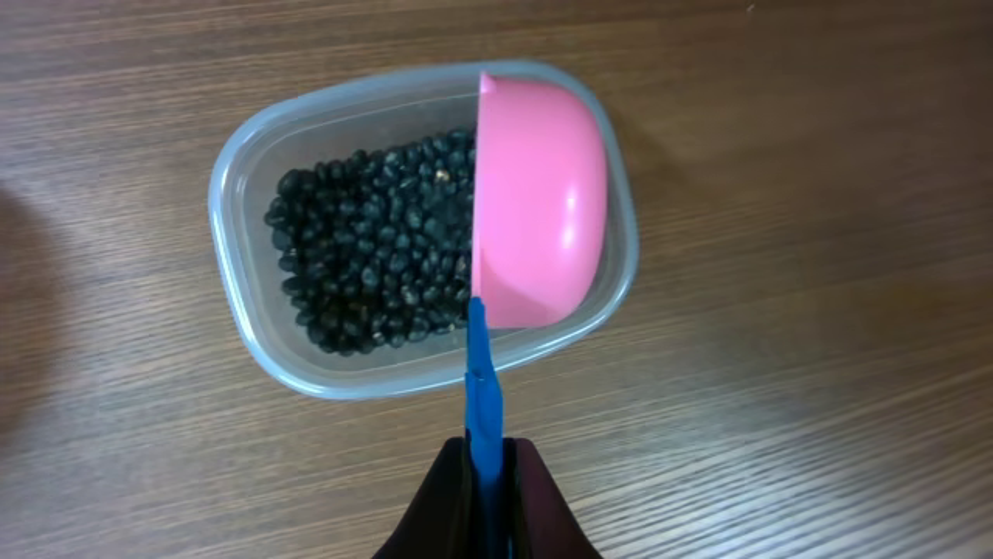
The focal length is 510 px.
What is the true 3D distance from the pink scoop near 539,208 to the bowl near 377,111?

approx 4.4 inches

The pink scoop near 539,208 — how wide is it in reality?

Close to 1.2 inches.

